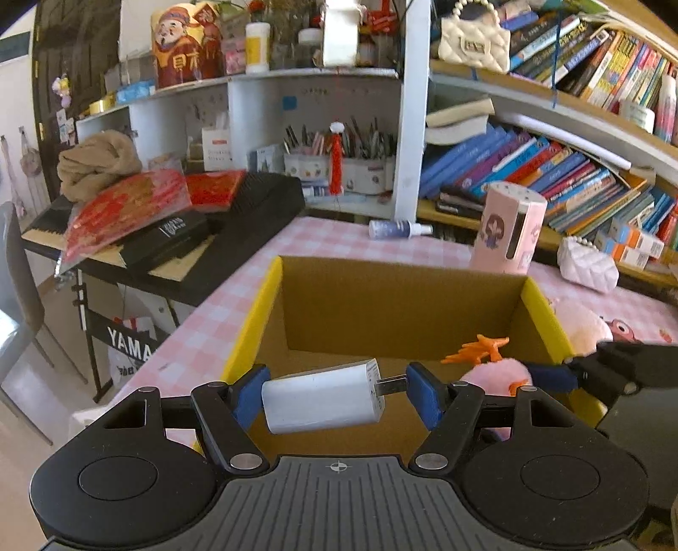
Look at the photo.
[request] Is the open cardboard box located at (398,313) or is the white USB charger located at (321,399) the farther one from the camera?
[reply] the open cardboard box
[request] Work out how far the white quilted pouch located at (586,264) is from the camera's viewpoint. I need it in mm.
[reply] 433mm
[request] please estimate depth for the pink cylindrical container located at (511,229)
I need it in mm.
[reply] 336mm
[request] How far from the camera would you say the cluttered keyboard located at (185,265) is (mm)?
[reply] 454mm
[request] Checking: how far is the pink cylindrical container located at (511,229) from the white USB charger located at (321,399) (mm)?
[reply] 324mm
